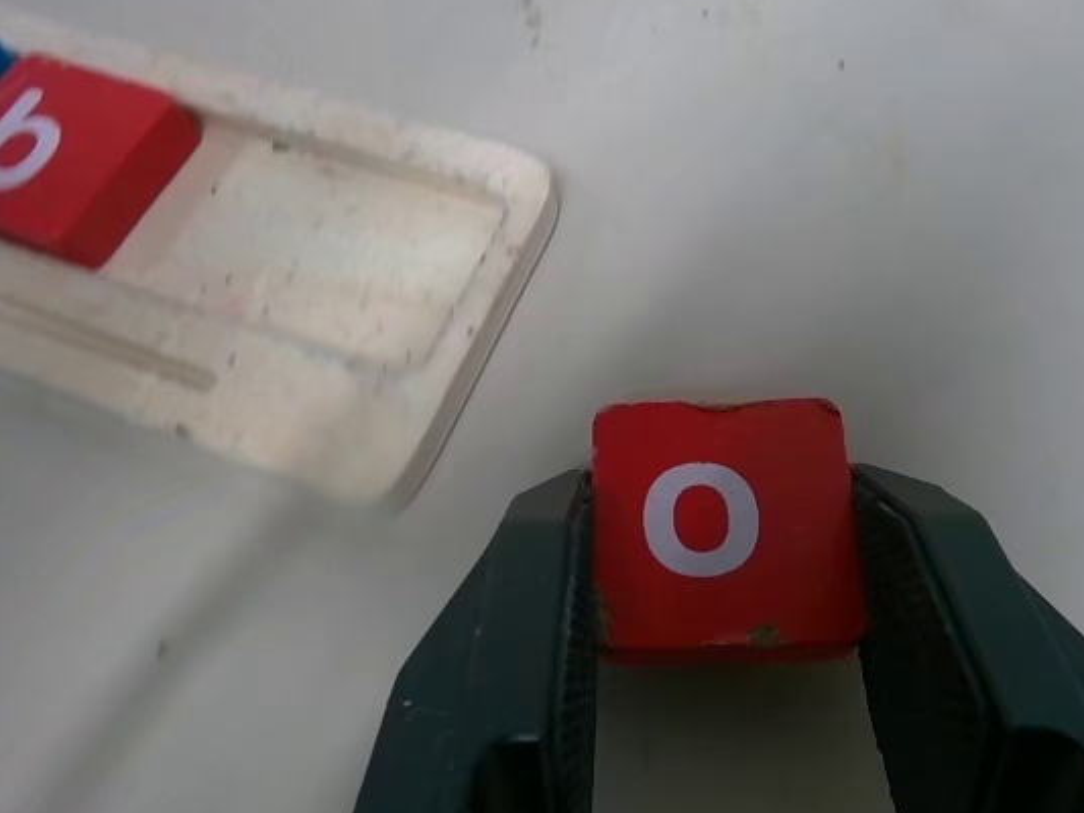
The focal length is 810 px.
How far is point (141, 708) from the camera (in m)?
0.10
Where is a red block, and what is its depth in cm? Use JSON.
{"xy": [727, 559], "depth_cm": 8.7}
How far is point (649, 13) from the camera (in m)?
0.14
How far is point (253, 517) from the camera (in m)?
0.11
